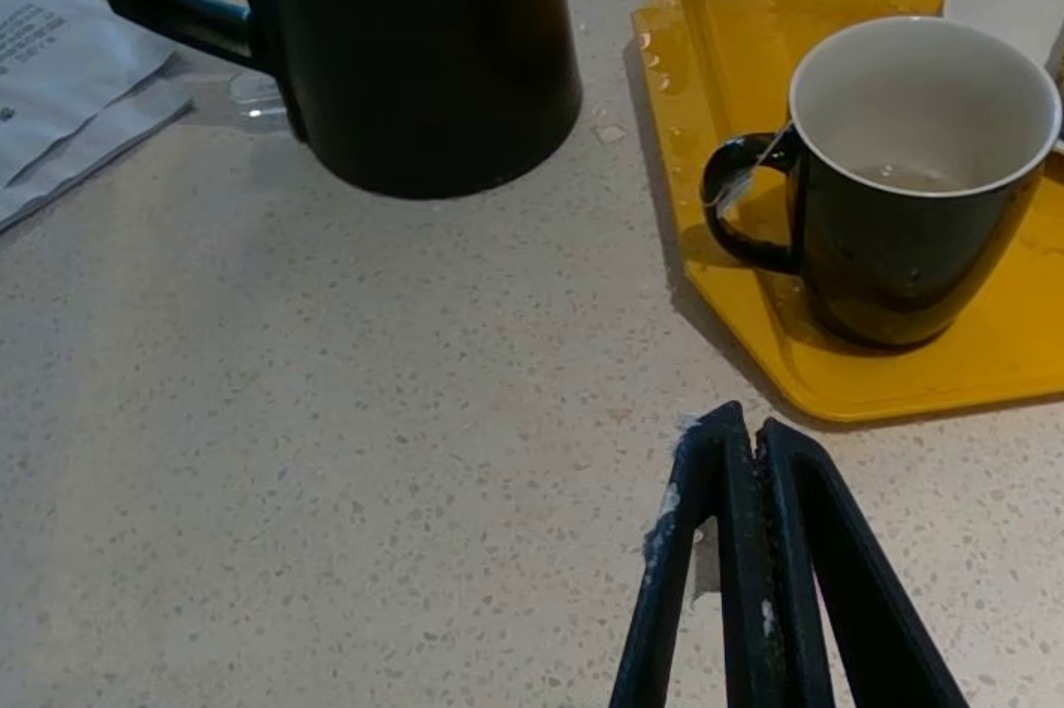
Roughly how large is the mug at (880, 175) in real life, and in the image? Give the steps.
Real size ≈ 10.7 cm
Opposite edges: (802, 279), (988, 34)
Size in the image = √((988 − 802)² + (279 − 34)²) = 308 px
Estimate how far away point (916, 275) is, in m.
0.34
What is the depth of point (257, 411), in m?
0.38
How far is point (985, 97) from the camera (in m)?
0.35
